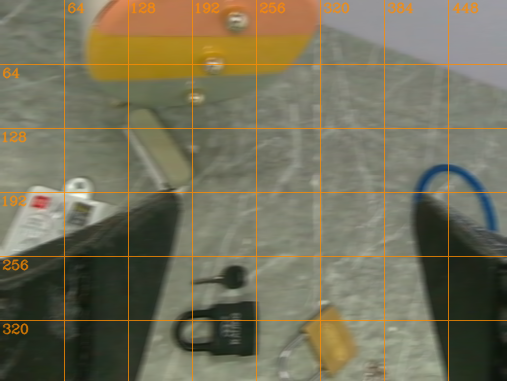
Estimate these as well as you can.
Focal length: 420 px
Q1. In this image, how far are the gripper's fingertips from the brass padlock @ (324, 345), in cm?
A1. The gap is 41.8cm.

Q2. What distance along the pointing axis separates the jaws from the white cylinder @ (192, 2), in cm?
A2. Estimated 23.0cm.

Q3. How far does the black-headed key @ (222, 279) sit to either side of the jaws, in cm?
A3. Roughly 9.9cm left.

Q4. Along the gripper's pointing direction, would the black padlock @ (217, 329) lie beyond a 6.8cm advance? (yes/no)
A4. no

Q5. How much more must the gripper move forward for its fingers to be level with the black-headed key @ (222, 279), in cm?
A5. 11.1cm forward.

